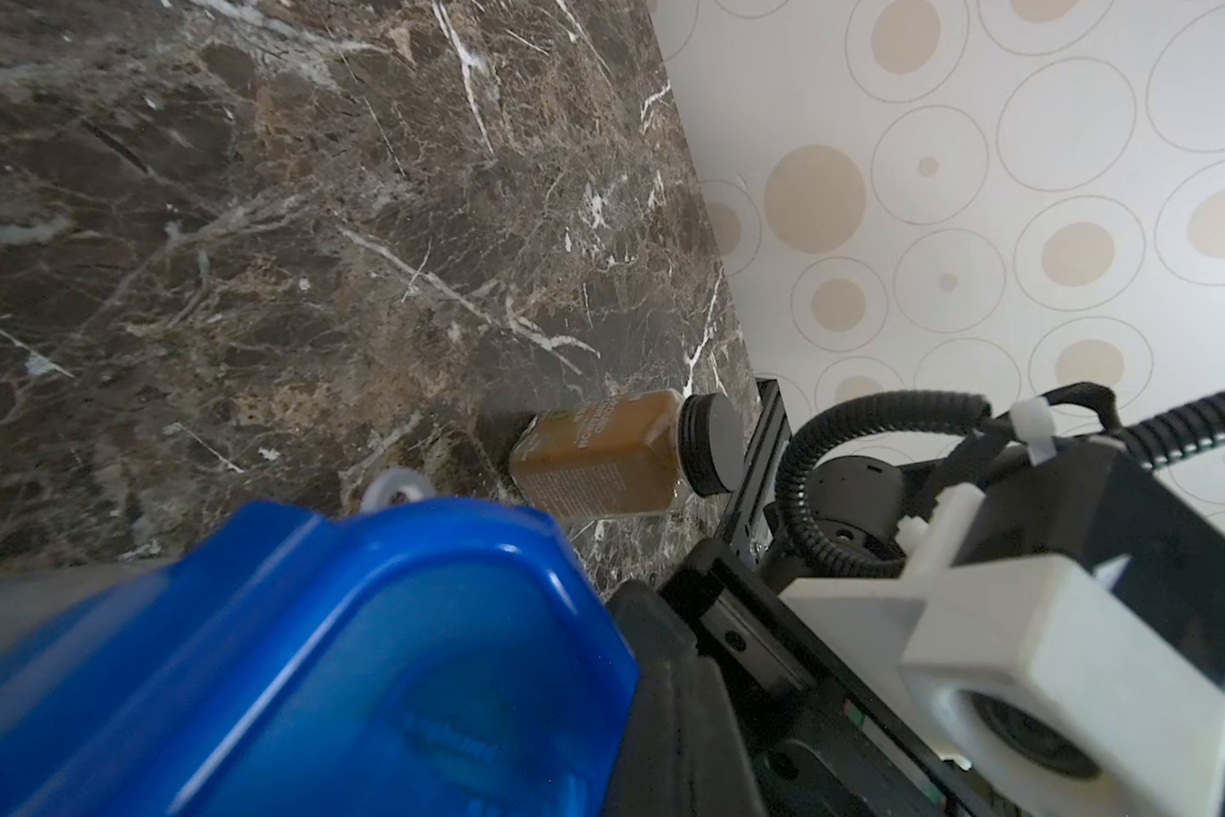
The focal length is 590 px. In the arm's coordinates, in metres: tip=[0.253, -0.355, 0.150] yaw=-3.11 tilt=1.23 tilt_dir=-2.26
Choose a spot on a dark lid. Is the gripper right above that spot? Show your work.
Dark lid: at (712, 433)
Where the gripper would land: (673, 690)
Error right in the image ≈ 0.131 m
Error up in the image ≈ 0.068 m
Image right, in the arm's axes = (cos(yaw), sin(yaw)) = (cos(-3.11), sin(-3.11)) = (-1.000, -0.032)
Image up, in the arm's axes = (-sin(yaw), cos(yaw)) = (0.032, -1.000)
Move = error right × image right + error up × image up = 0.131 × (-1.000, -0.032) + 0.068 × (0.032, -1.000) = (-0.129, -0.072) m
Goal = tip + move = (0.253, -0.355) + (-0.129, -0.072) = (0.124, -0.427) m
Length of the move = √((-0.129)² + (-0.072)²) = 0.148 m
Lined up (within 0.02 m)? 0.148 ≥ 0.02, so no
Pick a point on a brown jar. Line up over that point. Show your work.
Brown jar: at (602, 459)
Where the gripper would land: (673, 690)
Error right in the image ≈ 0.123 m, ignoring height (the point only appears left of the landing spot because of the viewpoint)
Error up in the image ≈ 0.061 m
Image right, in the arm's axes = (cos(yaw), sin(yaw)) = (cos(-3.11), sin(-3.11)) = (-1.000, -0.032)
Image up, in the arm's axes = (-sin(yaw), cos(yaw)) = (0.032, -1.000)
Move = error right × image right + error up × image up = 0.123 × (-1.000, -0.032) + 0.061 × (0.032, -1.000) = (-0.121, -0.065) m
Goal = tip + move = (0.253, -0.355) + (-0.121, -0.065) = (0.132, -0.420) m
Length of the move = √((-0.121)² + (-0.065)²) = 0.137 m
Lined up already (within 0.02 m)? 0.137 ≥ 0.02, so no
